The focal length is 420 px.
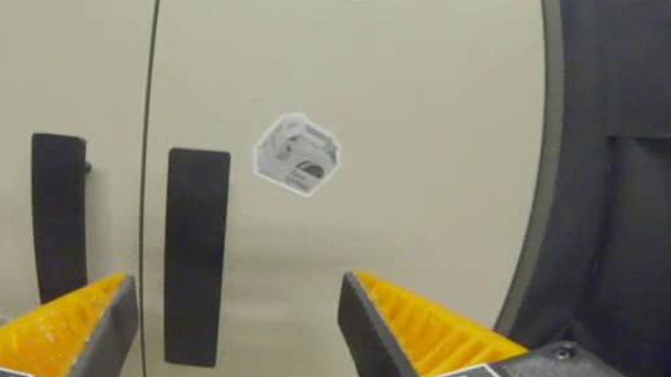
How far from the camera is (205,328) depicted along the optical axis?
21.4 cm

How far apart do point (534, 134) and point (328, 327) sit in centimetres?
19.2

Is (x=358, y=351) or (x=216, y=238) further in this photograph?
(x=216, y=238)

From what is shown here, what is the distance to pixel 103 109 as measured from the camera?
19.8 cm

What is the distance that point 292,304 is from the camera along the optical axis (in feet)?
0.814

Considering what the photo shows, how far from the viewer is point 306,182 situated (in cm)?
23.1

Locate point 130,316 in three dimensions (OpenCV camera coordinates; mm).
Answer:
(-75, 60, 141)

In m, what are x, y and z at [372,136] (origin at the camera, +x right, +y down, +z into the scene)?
(0.021, -0.033, 0.233)

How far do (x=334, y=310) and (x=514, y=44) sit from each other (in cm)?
22.1

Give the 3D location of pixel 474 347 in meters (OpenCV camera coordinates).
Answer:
(0.042, 0.053, 0.108)

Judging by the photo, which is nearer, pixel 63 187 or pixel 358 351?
pixel 358 351

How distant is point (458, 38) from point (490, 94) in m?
0.044

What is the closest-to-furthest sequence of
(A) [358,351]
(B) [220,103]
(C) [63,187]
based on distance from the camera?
(A) [358,351] → (C) [63,187] → (B) [220,103]

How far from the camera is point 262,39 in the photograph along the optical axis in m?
0.209

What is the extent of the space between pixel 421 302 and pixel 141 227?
16.4 cm

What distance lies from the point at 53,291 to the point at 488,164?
268mm

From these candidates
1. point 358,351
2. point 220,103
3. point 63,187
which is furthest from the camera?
point 220,103

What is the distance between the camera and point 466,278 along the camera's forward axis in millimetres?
269

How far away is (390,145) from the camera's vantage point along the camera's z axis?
0.236 metres

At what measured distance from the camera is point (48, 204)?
172 millimetres

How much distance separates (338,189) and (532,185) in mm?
135

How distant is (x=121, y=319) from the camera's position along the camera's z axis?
5.11 inches
